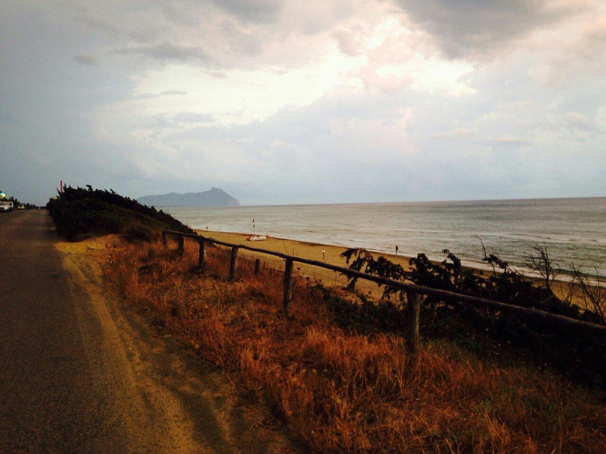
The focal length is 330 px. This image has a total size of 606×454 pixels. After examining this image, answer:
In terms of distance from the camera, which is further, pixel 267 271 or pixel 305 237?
pixel 305 237

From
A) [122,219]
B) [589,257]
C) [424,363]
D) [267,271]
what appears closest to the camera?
[424,363]

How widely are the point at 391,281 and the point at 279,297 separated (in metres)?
2.98

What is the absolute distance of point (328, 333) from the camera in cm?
523

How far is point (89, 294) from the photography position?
25.5 ft

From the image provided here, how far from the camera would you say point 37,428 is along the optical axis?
3.09 m

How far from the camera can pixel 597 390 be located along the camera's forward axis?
162 inches

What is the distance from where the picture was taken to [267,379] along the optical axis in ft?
12.3

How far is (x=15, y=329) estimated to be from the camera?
17.9 feet

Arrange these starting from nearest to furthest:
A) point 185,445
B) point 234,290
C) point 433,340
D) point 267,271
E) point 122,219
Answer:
point 185,445
point 433,340
point 234,290
point 267,271
point 122,219

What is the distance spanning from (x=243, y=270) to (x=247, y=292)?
76.6 inches

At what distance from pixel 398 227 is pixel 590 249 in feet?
86.0

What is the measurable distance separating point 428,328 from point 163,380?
4564mm

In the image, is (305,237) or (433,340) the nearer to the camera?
(433,340)

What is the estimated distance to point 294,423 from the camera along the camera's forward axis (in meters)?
3.11

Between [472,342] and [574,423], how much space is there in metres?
2.22

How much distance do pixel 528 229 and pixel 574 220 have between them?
72.0 ft

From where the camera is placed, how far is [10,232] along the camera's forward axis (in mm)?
19750

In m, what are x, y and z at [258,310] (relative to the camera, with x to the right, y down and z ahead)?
(-0.85, 1.61, 6.38)

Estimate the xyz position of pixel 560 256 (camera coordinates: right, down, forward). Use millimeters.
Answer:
(17575, 2021, 22578)

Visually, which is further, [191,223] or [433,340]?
[191,223]

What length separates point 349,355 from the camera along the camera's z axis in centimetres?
429

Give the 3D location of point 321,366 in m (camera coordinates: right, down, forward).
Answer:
(0.24, 1.78, 4.21)
